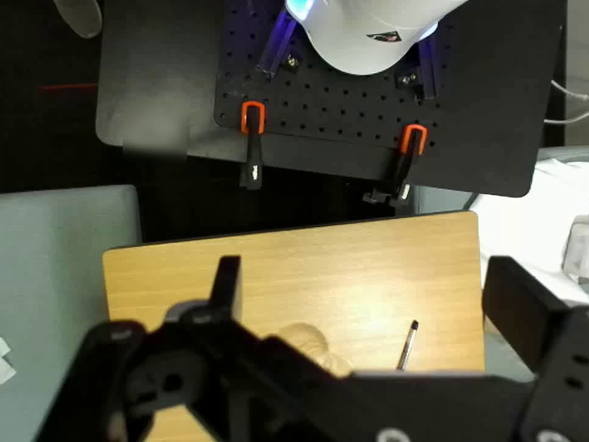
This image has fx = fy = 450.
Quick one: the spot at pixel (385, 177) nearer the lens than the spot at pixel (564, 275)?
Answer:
Yes.
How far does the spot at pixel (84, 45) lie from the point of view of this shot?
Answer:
130.3 centimeters.
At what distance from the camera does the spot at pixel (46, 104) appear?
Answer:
130.5 centimeters.
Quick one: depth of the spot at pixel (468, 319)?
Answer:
83.7 centimeters.
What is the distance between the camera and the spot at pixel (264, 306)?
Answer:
76.6 centimeters.
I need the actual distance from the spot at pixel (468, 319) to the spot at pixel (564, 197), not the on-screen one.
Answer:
43.6 centimeters.
